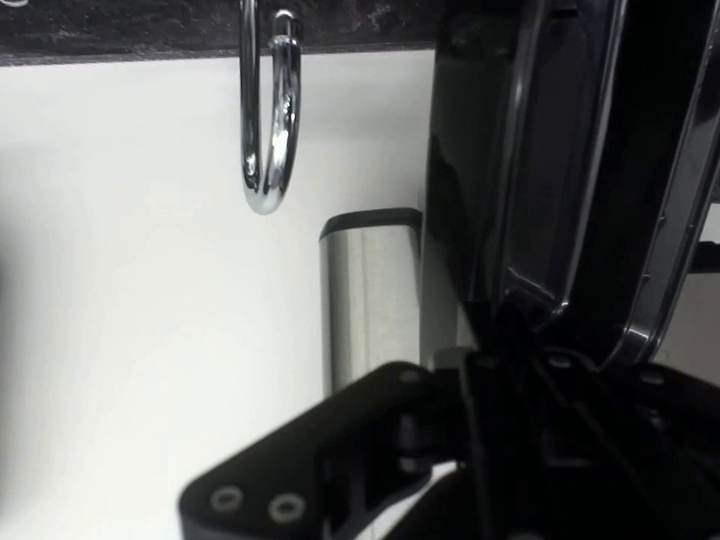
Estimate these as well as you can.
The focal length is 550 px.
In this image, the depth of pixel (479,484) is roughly 8.0 cm.
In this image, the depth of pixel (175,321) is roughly 55.4 cm.
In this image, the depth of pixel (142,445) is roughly 54.4 cm.
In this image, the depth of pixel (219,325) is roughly 54.7 cm.
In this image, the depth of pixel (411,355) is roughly 30.8 cm.
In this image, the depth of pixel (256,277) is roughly 54.9 cm.
